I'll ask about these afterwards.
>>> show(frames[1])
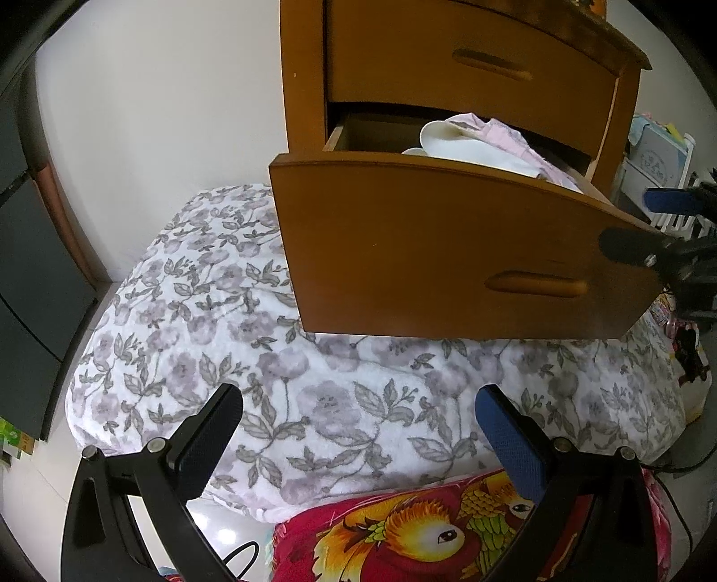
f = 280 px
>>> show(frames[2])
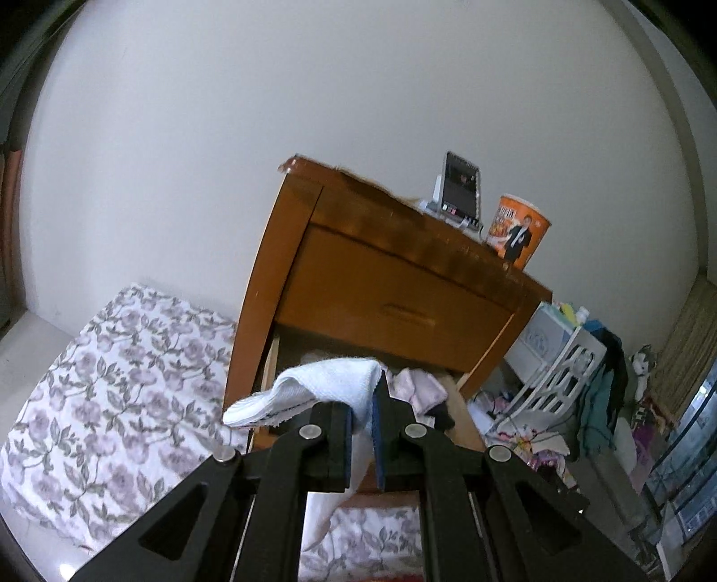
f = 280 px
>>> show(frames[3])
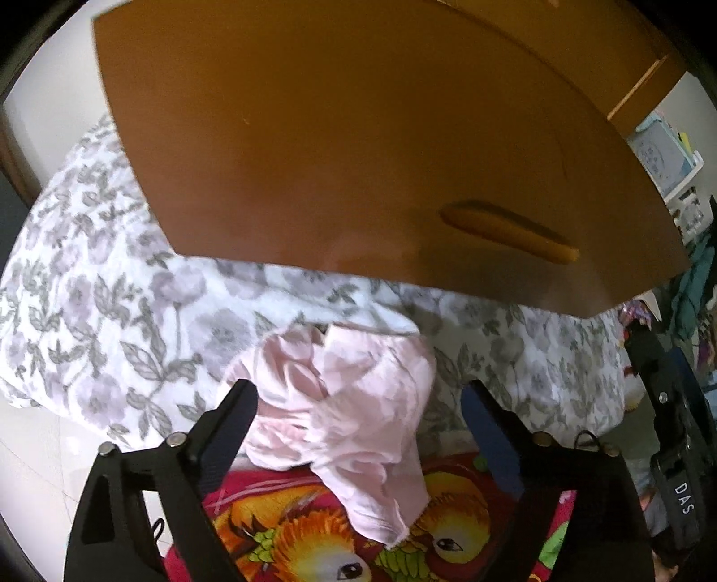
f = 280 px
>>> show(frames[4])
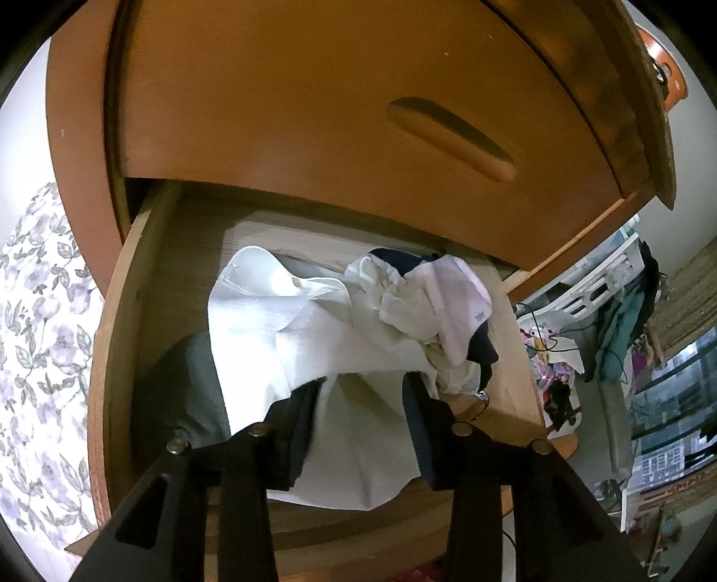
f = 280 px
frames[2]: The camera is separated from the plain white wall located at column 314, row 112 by 0.549 meters.
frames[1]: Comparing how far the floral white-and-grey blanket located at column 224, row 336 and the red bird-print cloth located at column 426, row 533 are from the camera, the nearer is the red bird-print cloth.
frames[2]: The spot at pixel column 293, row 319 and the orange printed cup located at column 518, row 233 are 0.395 meters apart.
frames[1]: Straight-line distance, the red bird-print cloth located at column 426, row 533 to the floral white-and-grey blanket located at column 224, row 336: 0.353 meters.
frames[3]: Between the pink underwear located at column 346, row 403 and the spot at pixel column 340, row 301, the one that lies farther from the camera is the spot at pixel column 340, row 301.
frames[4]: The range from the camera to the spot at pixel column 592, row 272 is 0.507 meters.
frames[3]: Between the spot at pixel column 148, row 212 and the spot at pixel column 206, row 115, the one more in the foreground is the spot at pixel column 206, row 115.
